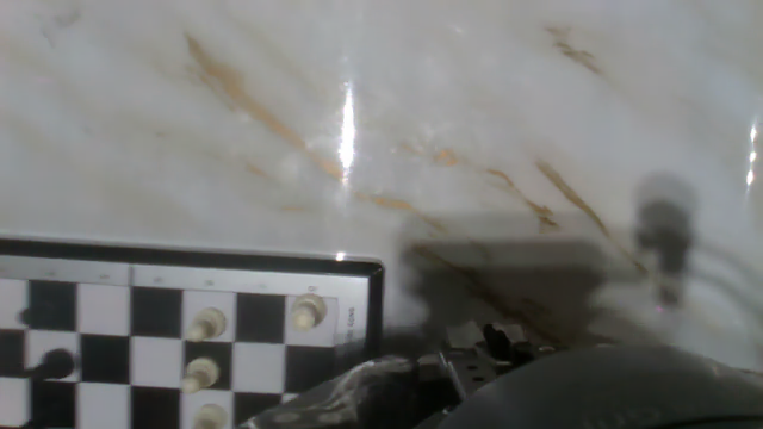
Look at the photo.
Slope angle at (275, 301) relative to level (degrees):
1
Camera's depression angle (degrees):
86
